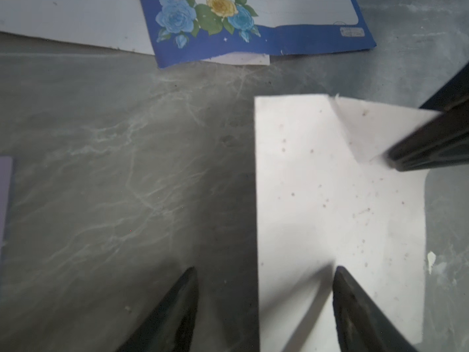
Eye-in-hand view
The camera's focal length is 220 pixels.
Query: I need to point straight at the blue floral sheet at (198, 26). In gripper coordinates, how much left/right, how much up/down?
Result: left by 4.2 centimeters; up by 9.1 centimeters
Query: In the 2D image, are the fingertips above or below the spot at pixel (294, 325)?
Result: above
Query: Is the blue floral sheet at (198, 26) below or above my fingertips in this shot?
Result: above
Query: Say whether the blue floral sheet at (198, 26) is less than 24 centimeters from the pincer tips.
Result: yes
